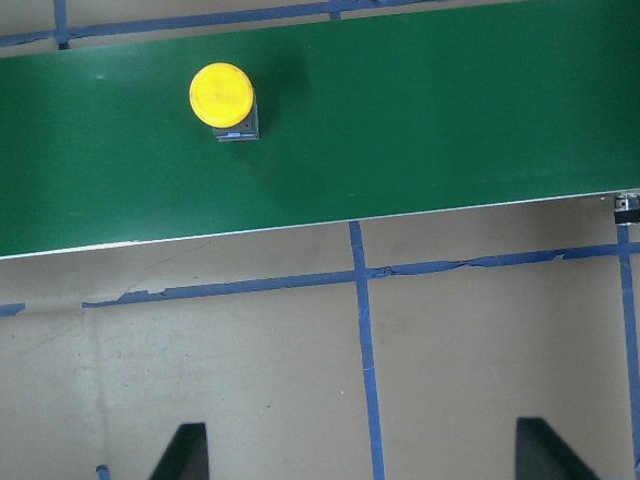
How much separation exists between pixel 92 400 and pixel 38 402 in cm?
4.8

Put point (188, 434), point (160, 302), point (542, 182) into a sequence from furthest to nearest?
point (160, 302)
point (542, 182)
point (188, 434)

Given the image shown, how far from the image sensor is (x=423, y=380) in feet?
1.494

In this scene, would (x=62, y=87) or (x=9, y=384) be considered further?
(x=9, y=384)

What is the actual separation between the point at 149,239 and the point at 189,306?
0.306 feet

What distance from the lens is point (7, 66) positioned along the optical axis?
37.9 cm

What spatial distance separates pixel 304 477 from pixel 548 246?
30.3 cm

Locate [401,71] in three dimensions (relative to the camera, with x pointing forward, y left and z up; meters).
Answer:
(0.384, -0.061, 0.127)

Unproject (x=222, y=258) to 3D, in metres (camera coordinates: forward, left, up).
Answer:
(0.452, 0.087, -0.016)

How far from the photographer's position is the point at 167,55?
384 mm

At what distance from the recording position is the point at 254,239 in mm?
452

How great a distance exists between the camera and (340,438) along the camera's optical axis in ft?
1.495

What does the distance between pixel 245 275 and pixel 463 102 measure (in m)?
0.231

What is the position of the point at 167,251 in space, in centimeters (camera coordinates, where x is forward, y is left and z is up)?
(45.2, 13.6, -1.0)

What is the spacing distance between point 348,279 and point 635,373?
0.899 ft

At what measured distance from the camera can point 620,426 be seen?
0.456m

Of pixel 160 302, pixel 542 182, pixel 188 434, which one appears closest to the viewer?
pixel 188 434

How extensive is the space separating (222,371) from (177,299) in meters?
0.077

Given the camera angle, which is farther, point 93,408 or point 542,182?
point 93,408

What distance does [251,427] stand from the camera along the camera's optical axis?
0.455m

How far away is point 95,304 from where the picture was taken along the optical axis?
0.452m

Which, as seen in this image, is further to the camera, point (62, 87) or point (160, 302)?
point (160, 302)

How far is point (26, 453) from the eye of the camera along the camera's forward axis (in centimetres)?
45.4
